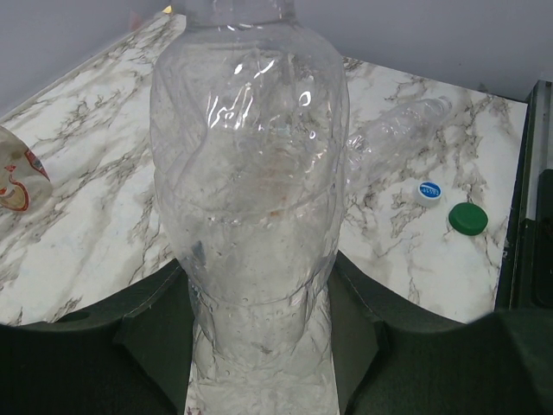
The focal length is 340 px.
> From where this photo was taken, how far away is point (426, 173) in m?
0.443 metres
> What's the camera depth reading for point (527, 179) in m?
0.433 metres
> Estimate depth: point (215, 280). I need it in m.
0.111 metres
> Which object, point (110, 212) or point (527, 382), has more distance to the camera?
point (110, 212)
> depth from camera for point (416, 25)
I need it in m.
0.561 metres
